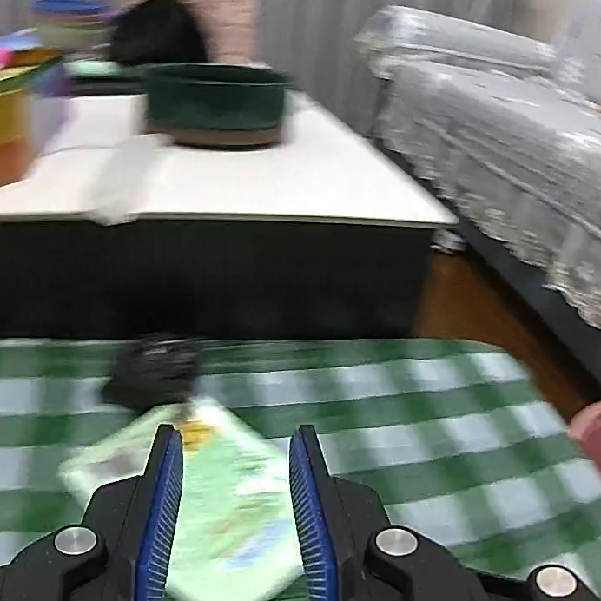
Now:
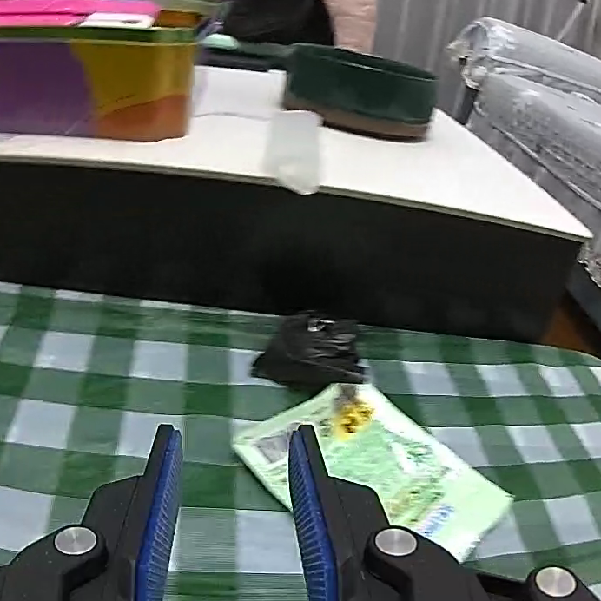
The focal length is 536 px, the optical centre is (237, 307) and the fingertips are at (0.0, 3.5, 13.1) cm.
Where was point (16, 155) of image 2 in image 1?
out of view
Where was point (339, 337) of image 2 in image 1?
[182, 356]
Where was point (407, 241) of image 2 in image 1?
[253, 251]
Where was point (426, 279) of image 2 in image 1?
[282, 286]
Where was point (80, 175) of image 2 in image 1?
out of view
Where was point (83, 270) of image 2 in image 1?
out of view
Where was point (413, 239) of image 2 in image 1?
[259, 249]
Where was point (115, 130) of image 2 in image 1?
out of view
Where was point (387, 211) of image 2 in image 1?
[212, 227]
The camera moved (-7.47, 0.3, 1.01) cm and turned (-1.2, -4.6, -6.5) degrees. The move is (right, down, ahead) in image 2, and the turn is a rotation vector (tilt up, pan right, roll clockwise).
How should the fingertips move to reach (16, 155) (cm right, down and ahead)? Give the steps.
Match in image 1: out of view, so can't triangulate
Depth ≈ 30.0 cm
Right of the camera ≈ -13.6 cm
Down from the camera ≈ -9.3 cm
From the fingertips = (right, down, depth) - fingertips = (-13.6, -9.3, 30.0) - (0.0, 3.5, 13.1) = (-13.6, -12.8, 16.9) cm
Would the fingertips close on that exact spot? no
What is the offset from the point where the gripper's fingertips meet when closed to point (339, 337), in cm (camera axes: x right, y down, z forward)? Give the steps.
Match in image 1: (182, 356)
Lens distortion: small
Corrected for the turn = (182, 356) rotated by (1.2, 4.6, 6.5) degrees = (221, 340)
Parallax in x = 221 - 339 = -118 px
Pixels from centre = 221 - 237 = -16 px
Depth = (focal length * move right - pixels from centre * move ahead) / parallax = (536 * (-7.47) - (-16) * 1.01) / (-118) = (-4003.92 - (-16.16)) / (-118) = -3987.76 / (-118) = 33.8 cm
Right of the camera = (x - centre x) * depth / focal length = (339 - 237) * 33.8 / 536 = 6.4 cm
Down from the camera = (y - centre y) * depth / focal length = (337 - 307) * 33.8 / 536 = 1.9 cm
From the fingertips = (right, down, depth) - fingertips = (6.4, 1.9, 33.8) - (0.0, 3.5, 13.1) = (6.4, -1.6, 20.7) cm
Would the fingertips close on that exact spot? no
